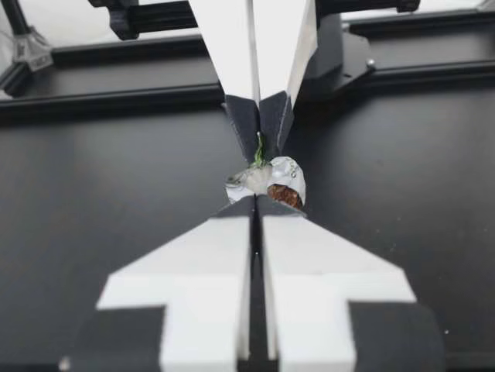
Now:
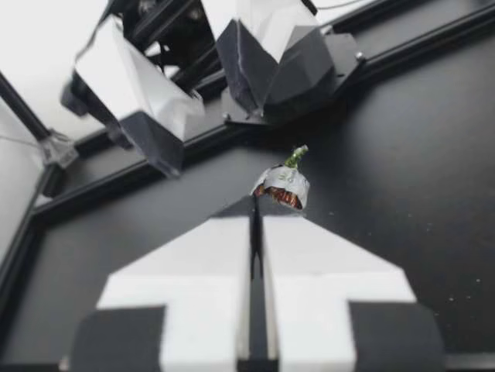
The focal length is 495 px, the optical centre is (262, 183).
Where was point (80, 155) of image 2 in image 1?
[54, 64]
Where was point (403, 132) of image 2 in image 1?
[391, 151]
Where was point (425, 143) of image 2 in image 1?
[409, 169]
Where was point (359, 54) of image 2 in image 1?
[370, 61]
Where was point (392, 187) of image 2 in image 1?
[366, 200]
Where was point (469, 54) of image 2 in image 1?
[474, 98]
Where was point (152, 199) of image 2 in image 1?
[119, 133]
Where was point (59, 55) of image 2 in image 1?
out of view
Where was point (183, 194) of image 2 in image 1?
[154, 139]
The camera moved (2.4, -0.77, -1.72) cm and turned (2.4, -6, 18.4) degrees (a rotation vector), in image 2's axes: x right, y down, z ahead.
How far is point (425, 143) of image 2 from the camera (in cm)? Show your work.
Match in image 1: (409, 169)
Lens distortion: small
With the camera's turn undone = (409, 169) rotated by (-2.4, 6, -18.4) degrees = (457, 134)
Parallax in x = 457 - 425 = 32 px
Pixels from centre = 457 - 262 = 195 px
Depth = (focal length * move right - pixels from centre * move ahead) / parallax = (495 * 2.4 - 195 * (-1.72)) / 32 = (1188 - (-335.4)) / 32 = 1523.4 / 32 = 47.6 cm
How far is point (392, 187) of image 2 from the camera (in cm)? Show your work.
Match in image 1: (366, 200)
Lens distortion: small
With the camera's turn undone = (366, 200) rotated by (-2.4, 6, -18.4) degrees = (424, 178)
Parallax in x = 424 - 392 = 32 px
Pixels from centre = 424 - 262 = 162 px
Depth = (focal length * move right - pixels from centre * move ahead) / parallax = (495 * 2.4 - 162 * (-1.72)) / 32 = (1188 - (-278.64)) / 32 = 1466.64 / 32 = 45.8 cm
